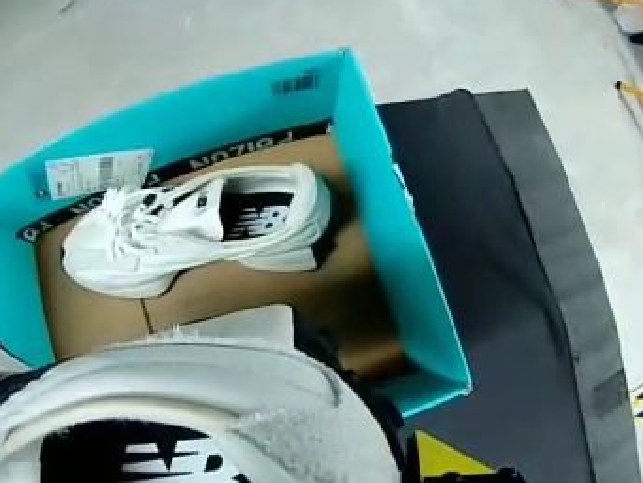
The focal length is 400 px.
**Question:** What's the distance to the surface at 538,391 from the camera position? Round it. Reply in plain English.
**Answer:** Relative to the camera, the surface at 538,391 sits at a depth of 39cm.

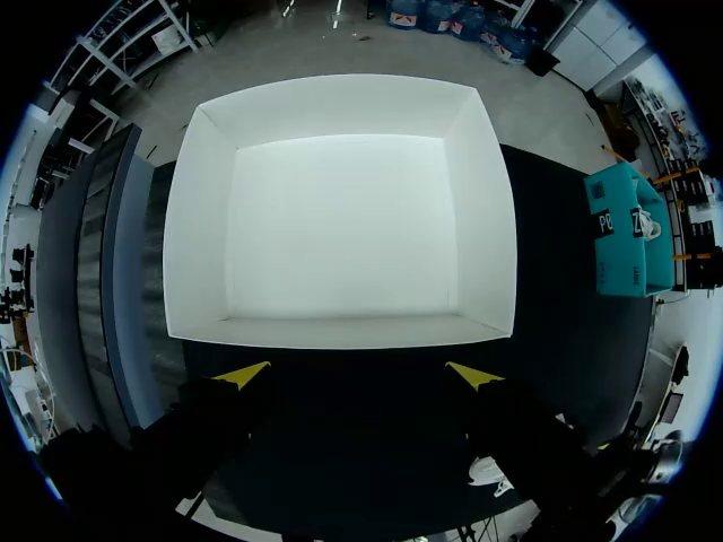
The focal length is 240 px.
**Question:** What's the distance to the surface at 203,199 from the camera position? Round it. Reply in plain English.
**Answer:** Relative to the camera, the surface at 203,199 sits at a depth of 27cm.

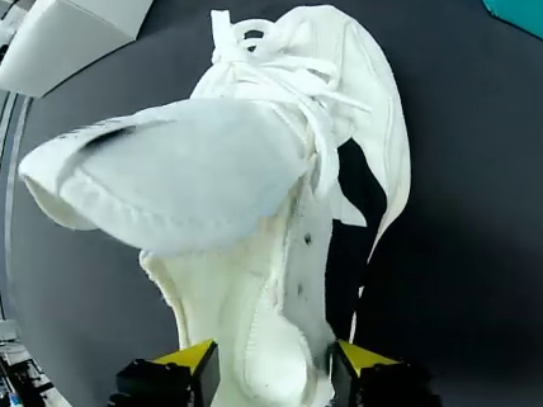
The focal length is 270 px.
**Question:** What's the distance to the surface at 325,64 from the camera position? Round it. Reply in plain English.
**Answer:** Relative to the camera, the surface at 325,64 sits at a depth of 12cm.

